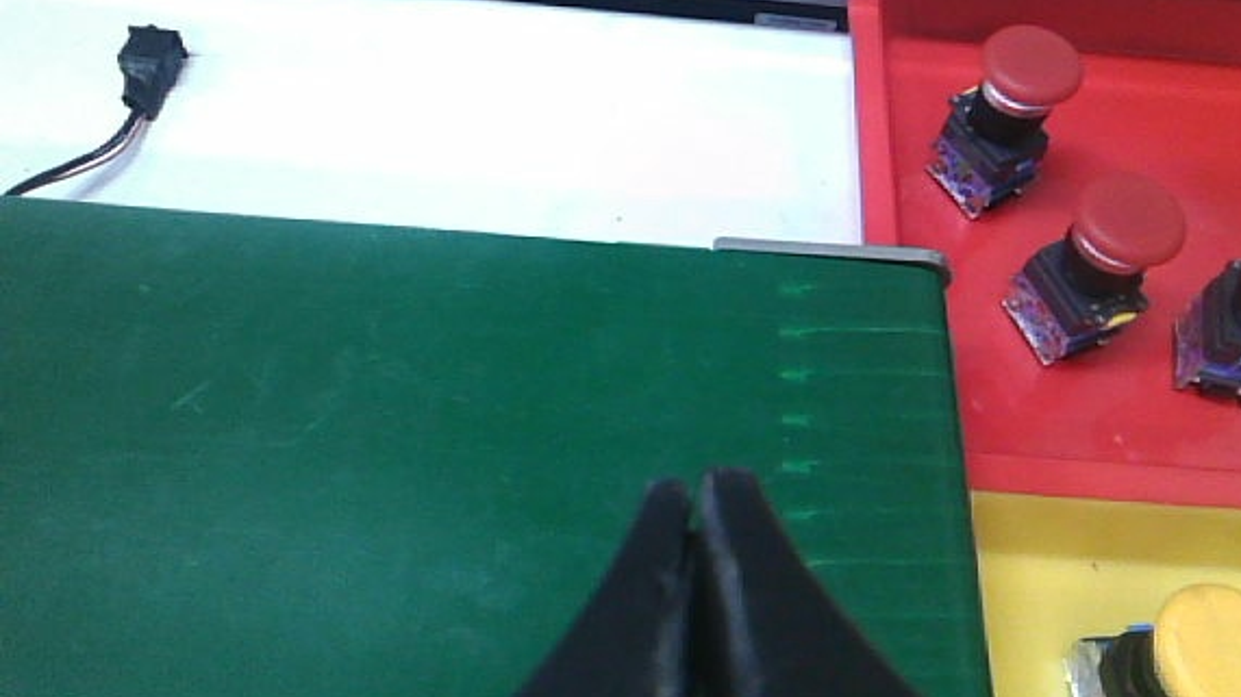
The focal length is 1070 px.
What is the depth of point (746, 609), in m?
0.084
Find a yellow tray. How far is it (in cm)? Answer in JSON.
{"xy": [1074, 569], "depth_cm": 37.1}
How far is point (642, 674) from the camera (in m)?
0.076
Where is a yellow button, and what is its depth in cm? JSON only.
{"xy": [1224, 656], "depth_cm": 28.3}
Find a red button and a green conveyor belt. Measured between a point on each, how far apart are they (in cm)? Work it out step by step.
Red button: pixel (1031, 64), depth ≈ 39.4 cm
Green conveyor belt: pixel (327, 467), depth ≈ 29.9 cm
Gap across the image ≈ 26.1 cm
Depth gap = 39.4 - 29.9 = 9.5 cm
Distance = sqrt(gap across the image^2 + depth gap^2) = sqrt(26.1^2 + 9.5^2) = 27.8 cm
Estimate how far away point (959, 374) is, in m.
0.408
